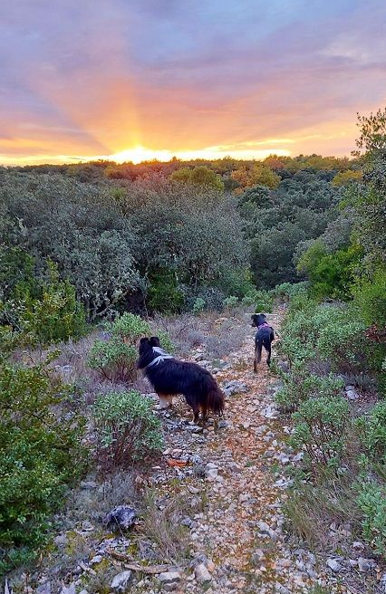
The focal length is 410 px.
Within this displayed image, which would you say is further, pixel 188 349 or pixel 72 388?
pixel 188 349

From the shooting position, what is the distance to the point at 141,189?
12.8m

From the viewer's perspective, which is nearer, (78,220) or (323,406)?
(323,406)

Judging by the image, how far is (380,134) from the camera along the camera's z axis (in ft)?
18.8

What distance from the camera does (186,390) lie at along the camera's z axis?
4.88 meters

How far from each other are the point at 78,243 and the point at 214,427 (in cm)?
653

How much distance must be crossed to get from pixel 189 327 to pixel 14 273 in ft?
13.7

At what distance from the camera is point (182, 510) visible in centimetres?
350

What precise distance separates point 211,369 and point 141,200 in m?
7.22

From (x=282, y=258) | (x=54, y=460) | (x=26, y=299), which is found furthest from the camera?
(x=282, y=258)

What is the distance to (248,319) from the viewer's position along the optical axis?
34.6 ft

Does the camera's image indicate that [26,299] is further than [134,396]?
Yes

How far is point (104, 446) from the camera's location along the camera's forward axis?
3.83 metres

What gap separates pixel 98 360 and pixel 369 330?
12.4ft

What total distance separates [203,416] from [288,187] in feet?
108

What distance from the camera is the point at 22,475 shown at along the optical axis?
2783 millimetres

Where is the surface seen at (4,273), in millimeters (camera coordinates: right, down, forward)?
(-4155, -511, 8880)

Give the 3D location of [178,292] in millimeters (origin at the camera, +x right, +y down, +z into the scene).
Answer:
(-443, -146, 11885)

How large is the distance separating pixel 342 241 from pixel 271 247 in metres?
6.32

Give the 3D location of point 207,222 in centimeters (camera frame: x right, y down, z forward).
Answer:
(42, -227, 1238)

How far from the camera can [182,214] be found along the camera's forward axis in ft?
39.8

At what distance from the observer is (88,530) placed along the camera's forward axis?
321 centimetres

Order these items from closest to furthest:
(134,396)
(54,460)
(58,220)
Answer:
(54,460), (134,396), (58,220)
